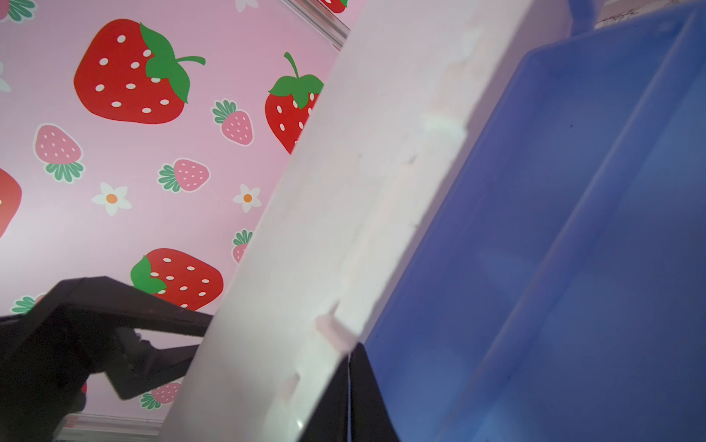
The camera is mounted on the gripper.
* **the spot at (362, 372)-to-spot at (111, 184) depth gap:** 42.6cm.
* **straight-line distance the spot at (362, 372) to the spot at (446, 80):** 8.4cm.
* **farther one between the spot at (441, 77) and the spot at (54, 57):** The spot at (54, 57).
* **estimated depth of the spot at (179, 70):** 49.5cm.
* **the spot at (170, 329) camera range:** 12.2cm.
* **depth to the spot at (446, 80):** 7.3cm.
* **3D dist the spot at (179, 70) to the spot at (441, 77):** 61.6cm.
